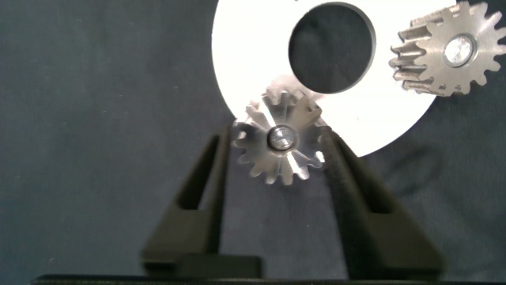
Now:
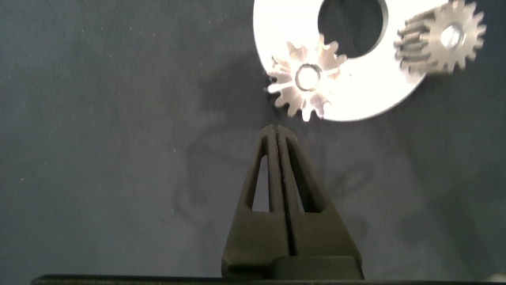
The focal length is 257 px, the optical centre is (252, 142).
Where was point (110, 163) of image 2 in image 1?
[118, 234]
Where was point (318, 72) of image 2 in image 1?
[291, 132]
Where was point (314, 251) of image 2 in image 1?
on the gripper
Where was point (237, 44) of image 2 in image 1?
[209, 103]
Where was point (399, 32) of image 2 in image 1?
[393, 50]
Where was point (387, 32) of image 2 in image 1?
[378, 52]
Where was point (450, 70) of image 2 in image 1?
[465, 91]
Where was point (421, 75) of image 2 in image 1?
[431, 95]
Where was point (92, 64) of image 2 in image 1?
[79, 151]
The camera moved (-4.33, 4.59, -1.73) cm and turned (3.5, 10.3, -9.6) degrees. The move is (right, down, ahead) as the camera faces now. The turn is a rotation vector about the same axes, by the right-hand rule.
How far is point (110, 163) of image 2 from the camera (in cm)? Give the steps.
In image 1: (118, 234)
Lens distortion: small
With the camera's turn undone = (118, 234) rotated by (-3.5, -10.3, 9.6) degrees = (30, 234)
Disparity in x = 30 - 110 = -80 px
Pixels from centre = 30 - 252 = -222 px
Depth = (focal length * move right - pixels from centre * move ahead) / disparity = (257 * (-4.33) - (-222) * (-1.73)) / (-80) = (-1112.81 - 384.06) / (-80) = -1496.87 / (-80) = 18.7 cm
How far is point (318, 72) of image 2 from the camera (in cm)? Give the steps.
In image 1: (291, 132)
Lens distortion: small
With the camera's turn undone = (291, 132) rotated by (-3.5, -10.3, 9.6) degrees = (244, 150)
Disparity in y = 150 - 72 = 78 px
Pixels from centre = 150 - 142 = 8 px
Depth = (focal length * move down - pixels from centre * move ahead) / disparity = (257 * 4.59 - 8 * (-1.73)) / 78 = (1179.63 - (-13.84)) / 78 = 1193.47 / 78 = 15.3 cm
